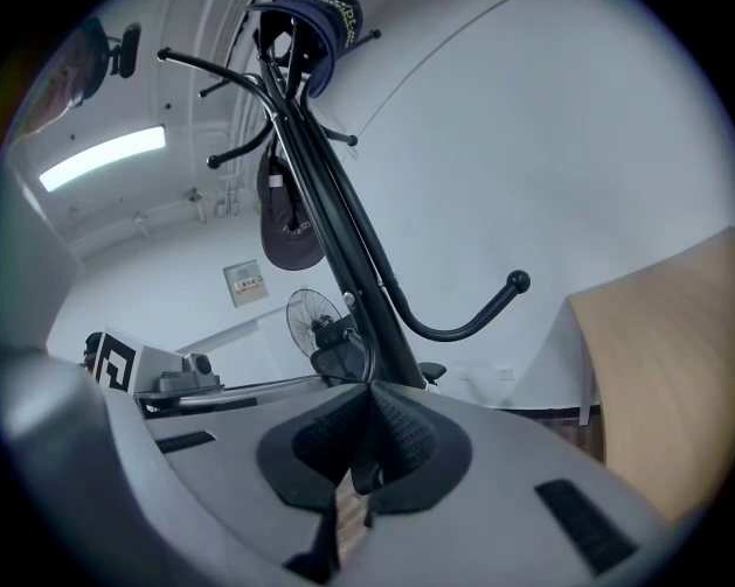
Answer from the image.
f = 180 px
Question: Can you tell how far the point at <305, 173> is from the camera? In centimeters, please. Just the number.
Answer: 16

